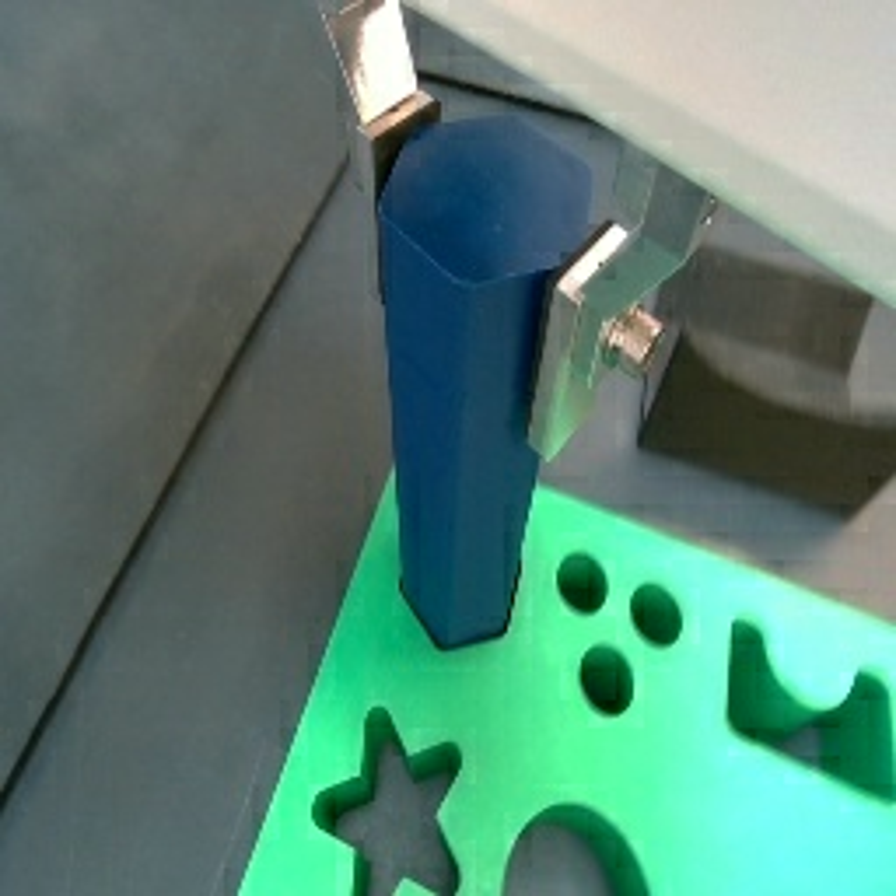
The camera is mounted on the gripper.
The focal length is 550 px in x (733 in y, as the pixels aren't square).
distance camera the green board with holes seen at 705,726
Approximately 21.3 cm
